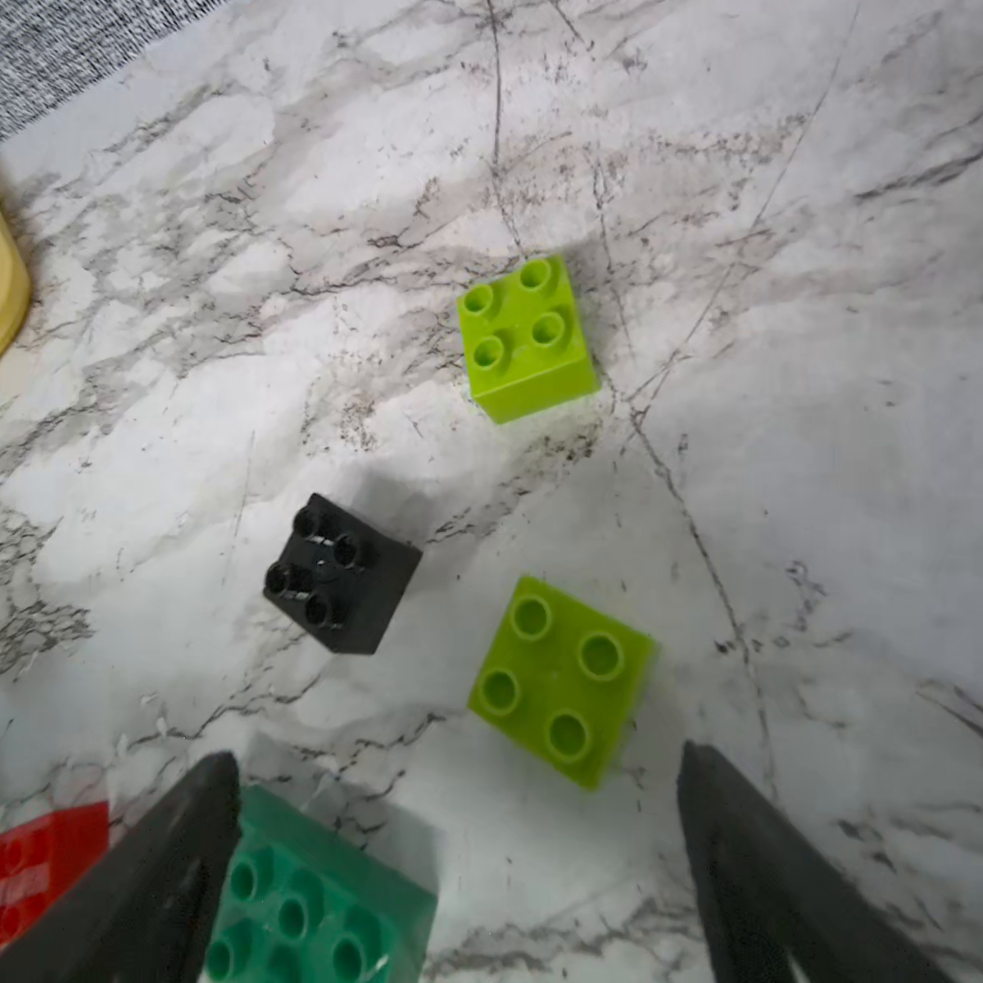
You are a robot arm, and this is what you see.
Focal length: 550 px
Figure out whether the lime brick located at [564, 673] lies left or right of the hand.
Right
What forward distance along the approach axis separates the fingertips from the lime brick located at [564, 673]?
2.4 cm
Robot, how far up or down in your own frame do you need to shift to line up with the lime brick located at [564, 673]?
Up: 0.1 cm
